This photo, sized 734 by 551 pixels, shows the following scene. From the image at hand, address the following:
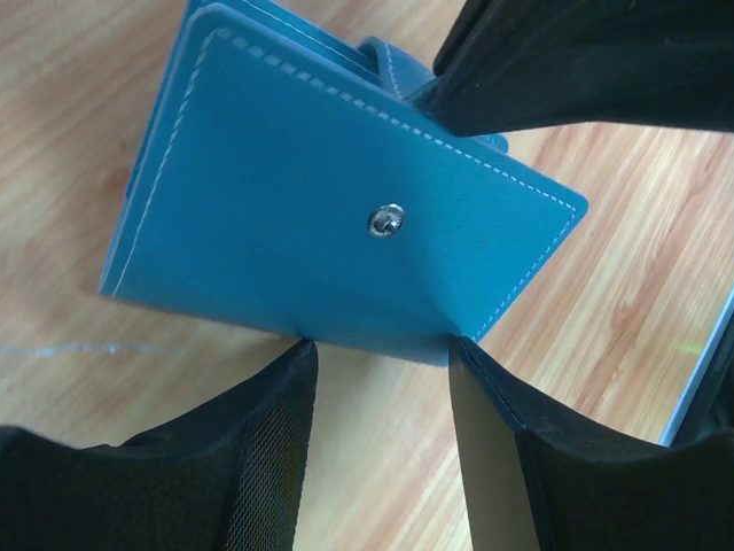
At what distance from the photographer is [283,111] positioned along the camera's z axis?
0.092 m

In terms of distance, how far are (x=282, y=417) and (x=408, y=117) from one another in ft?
0.216

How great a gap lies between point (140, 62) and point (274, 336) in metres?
0.081

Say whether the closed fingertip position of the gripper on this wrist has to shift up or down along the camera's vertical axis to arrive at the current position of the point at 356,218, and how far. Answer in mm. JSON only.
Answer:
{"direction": "up", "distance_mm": 33}

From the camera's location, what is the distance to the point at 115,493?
0.152 feet

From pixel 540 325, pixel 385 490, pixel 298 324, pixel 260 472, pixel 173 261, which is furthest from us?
pixel 540 325

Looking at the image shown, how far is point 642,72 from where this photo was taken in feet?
0.240

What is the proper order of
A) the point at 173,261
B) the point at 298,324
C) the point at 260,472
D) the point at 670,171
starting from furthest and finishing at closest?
the point at 670,171 → the point at 298,324 → the point at 173,261 → the point at 260,472

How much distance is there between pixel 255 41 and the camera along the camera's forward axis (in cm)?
8.4

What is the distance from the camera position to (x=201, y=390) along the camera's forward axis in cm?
13.8

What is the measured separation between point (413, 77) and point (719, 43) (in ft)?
0.229

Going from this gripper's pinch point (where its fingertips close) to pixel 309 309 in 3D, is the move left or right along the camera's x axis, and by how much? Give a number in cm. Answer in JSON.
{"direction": "left", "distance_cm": 1.9}

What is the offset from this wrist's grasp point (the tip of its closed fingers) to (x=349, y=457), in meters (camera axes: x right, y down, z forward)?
(-0.010, 0.040, 0.013)

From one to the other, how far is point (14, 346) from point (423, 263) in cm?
9.9

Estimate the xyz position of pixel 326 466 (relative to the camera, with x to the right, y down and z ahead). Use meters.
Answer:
(-0.013, 0.061, 0.158)

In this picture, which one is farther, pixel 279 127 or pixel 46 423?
pixel 46 423

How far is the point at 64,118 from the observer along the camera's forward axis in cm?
12.1

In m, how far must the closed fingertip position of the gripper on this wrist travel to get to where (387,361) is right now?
0.022

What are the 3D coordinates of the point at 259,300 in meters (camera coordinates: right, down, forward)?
(-0.026, 0.006, 0.121)

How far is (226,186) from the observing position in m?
0.099

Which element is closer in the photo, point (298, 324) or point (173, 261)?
point (173, 261)

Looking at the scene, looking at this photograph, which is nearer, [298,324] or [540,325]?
[298,324]

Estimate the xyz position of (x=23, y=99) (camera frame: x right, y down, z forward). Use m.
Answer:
(-0.080, -0.041, 0.117)

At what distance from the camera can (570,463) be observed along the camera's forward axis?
0.170 ft

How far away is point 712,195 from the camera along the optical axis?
27.5cm

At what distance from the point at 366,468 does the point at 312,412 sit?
3.6 cm

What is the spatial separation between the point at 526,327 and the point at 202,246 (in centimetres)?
14.1
